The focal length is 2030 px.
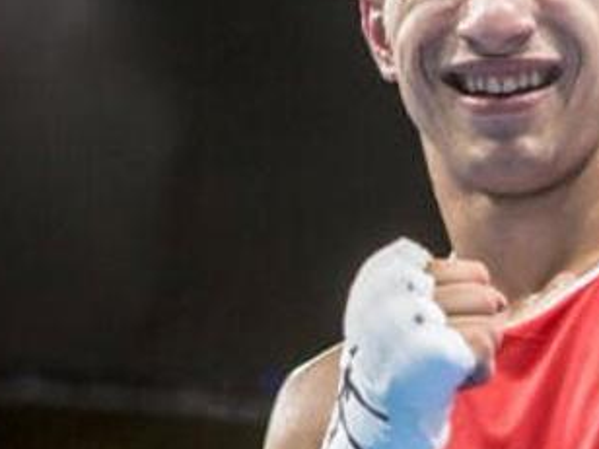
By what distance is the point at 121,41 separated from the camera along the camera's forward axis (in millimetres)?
5538

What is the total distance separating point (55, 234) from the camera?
5657mm

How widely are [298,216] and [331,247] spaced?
13 centimetres

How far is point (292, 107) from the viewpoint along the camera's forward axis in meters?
5.75

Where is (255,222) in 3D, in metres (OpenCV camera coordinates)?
(-0.13, -0.01, 5.93)

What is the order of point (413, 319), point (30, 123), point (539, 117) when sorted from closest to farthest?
1. point (413, 319)
2. point (539, 117)
3. point (30, 123)

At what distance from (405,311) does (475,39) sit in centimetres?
40

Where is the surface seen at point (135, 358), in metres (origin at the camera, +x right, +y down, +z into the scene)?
(-0.47, 0.39, 5.89)

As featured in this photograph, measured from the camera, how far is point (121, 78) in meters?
5.55

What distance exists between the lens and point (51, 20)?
543 cm

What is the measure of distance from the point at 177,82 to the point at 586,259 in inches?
154

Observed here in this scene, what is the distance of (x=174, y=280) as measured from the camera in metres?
5.85

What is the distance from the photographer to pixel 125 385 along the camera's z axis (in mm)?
5961

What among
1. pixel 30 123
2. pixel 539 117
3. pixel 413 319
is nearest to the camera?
pixel 413 319

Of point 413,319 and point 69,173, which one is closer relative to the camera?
point 413,319

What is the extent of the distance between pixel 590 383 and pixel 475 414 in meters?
0.11

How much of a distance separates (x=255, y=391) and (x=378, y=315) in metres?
4.60

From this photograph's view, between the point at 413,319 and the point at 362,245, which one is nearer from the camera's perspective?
the point at 413,319

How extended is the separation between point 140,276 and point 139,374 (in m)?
0.32

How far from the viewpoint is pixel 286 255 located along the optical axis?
19.5ft

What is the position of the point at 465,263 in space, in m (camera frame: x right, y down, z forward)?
(0.12, 0.03, 1.49)

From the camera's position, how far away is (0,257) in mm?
5627

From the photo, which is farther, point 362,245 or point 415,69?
point 362,245
